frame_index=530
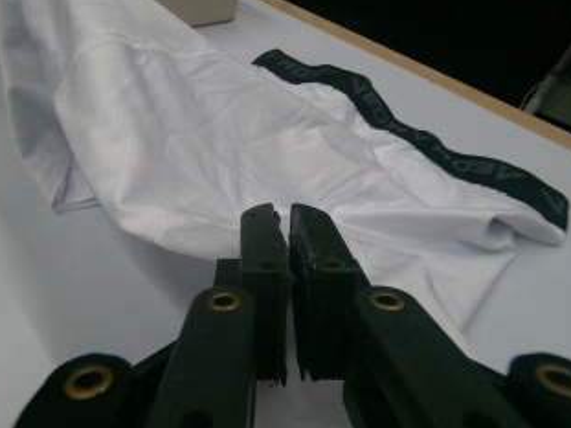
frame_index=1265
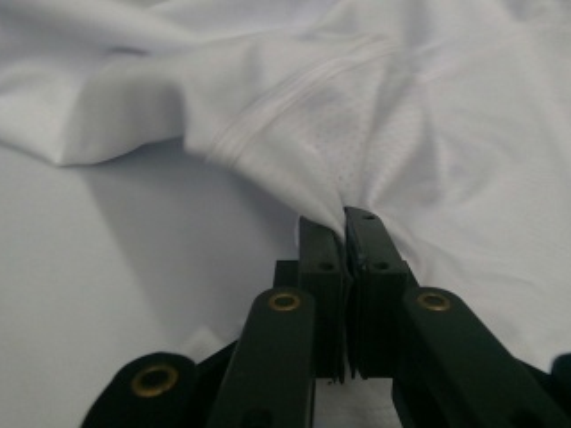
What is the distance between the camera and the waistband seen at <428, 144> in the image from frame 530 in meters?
approximately 0.343 metres

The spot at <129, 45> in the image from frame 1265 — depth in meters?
approximately 0.157 metres

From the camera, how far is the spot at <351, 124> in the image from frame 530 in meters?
approximately 0.335 metres

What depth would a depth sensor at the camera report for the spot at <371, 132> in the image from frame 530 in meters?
approximately 0.328 metres

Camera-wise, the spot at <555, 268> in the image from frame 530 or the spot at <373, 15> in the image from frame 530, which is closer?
the spot at <555, 268> in the image from frame 530

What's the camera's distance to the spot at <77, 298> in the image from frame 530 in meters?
approximately 0.185 metres

